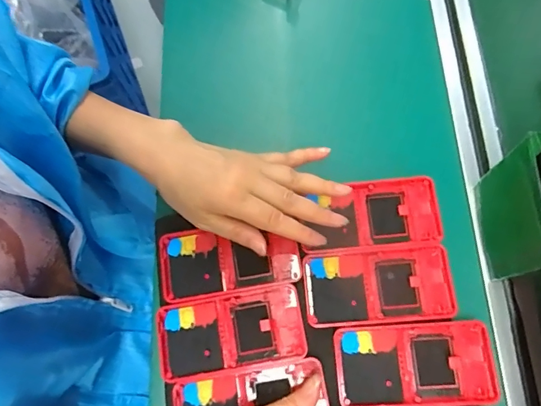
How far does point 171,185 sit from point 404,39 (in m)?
0.353

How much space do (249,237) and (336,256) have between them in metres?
0.083

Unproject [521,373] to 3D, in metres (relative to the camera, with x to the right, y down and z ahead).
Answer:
(0.216, 0.147, 0.358)

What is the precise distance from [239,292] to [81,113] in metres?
0.218

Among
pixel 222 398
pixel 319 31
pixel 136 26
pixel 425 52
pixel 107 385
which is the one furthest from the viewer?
pixel 136 26

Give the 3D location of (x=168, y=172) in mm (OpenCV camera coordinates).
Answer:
(-84, -25, 343)

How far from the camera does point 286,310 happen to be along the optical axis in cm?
35.8

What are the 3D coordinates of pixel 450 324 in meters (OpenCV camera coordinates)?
(0.148, 0.100, 0.341)

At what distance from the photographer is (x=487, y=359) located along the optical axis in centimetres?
33.7

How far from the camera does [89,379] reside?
1.174 feet

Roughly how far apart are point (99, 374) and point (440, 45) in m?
0.493

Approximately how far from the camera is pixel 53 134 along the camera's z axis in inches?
12.35

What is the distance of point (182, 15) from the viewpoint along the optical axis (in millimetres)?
754

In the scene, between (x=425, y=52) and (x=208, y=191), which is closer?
(x=208, y=191)

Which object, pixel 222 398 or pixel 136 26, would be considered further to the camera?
pixel 136 26

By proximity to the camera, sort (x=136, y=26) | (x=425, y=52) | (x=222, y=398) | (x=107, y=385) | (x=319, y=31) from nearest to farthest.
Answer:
(x=222, y=398) → (x=107, y=385) → (x=425, y=52) → (x=319, y=31) → (x=136, y=26)

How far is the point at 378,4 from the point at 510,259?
13.99 inches

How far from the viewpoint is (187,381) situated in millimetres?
340

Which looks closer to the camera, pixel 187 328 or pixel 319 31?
pixel 187 328

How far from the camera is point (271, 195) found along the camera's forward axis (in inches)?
13.08

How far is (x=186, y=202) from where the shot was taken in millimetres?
344

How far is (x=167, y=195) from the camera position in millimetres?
353

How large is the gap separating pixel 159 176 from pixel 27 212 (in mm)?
102
